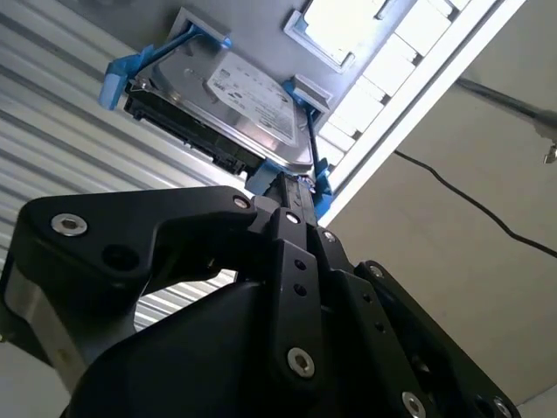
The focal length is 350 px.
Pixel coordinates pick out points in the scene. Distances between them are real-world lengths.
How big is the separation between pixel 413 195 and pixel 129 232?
4.604 ft

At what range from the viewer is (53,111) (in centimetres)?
31.3

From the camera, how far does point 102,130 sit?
323 mm

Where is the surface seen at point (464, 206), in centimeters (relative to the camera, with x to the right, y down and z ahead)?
(75.7, -0.9, 140.1)

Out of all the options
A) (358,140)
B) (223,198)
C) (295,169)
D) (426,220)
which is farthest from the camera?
(426,220)

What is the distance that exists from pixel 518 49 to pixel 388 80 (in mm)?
1081

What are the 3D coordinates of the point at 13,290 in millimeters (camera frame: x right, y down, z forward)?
(-57, 18, 74)

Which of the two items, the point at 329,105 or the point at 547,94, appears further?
the point at 547,94

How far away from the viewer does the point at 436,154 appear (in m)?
1.263

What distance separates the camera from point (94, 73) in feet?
0.968

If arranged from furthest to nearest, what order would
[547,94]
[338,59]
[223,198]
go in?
[547,94] > [338,59] > [223,198]

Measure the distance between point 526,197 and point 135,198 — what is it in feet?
5.438

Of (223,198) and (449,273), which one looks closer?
(223,198)

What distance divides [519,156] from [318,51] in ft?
4.366

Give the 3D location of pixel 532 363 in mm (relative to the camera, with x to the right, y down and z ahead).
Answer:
(1501, 910, 2029)

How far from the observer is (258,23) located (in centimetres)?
26.7

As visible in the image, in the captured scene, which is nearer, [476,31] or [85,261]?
[85,261]

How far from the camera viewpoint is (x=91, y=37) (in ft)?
0.917

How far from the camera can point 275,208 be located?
0.136 m

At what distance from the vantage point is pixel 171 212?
9.1 cm

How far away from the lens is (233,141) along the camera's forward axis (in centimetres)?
16.4

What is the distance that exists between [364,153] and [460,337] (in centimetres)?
194.7
